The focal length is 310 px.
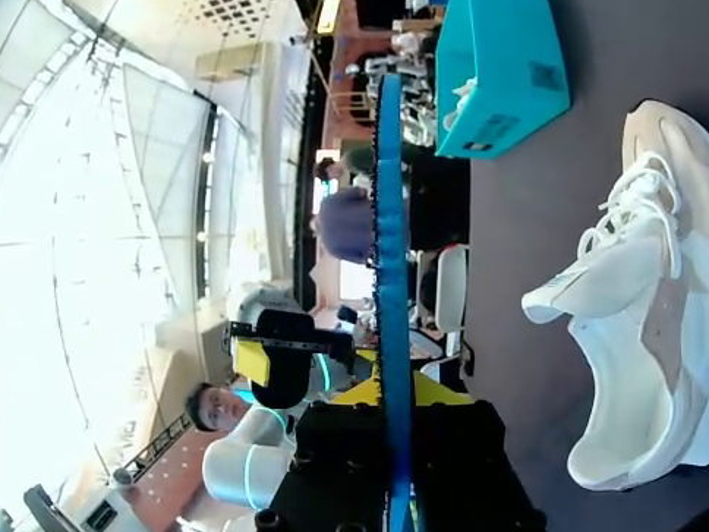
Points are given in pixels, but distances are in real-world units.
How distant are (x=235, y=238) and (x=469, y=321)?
6.503 m

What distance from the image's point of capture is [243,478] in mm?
395

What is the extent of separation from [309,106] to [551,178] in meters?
7.726

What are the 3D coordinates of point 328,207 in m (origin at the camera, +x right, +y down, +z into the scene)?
(-0.187, -0.414, 2.166)

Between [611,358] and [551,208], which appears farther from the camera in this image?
[551,208]

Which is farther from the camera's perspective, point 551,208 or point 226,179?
point 226,179

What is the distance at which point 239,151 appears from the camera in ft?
19.926

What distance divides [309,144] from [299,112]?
89.1cm

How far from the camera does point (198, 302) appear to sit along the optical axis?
5.783m

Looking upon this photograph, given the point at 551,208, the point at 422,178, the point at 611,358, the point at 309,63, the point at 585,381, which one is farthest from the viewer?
the point at 309,63

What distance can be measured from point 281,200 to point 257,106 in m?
2.225

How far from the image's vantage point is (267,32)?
201.05 inches

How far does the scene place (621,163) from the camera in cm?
21.6

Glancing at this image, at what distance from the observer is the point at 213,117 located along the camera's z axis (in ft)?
18.934

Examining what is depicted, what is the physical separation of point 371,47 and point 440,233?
5.694 meters

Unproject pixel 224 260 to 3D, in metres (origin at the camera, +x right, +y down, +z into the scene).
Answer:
(-2.840, -0.115, 6.321)

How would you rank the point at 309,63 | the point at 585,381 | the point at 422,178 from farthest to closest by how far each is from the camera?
the point at 309,63, the point at 422,178, the point at 585,381

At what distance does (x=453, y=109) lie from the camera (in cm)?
64.9

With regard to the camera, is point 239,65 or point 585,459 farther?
point 239,65

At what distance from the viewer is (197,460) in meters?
2.636

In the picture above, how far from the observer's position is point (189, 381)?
499.4cm

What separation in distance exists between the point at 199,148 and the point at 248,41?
101.45 inches

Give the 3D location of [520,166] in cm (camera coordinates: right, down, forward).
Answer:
(30.6, -18.9, 49.5)
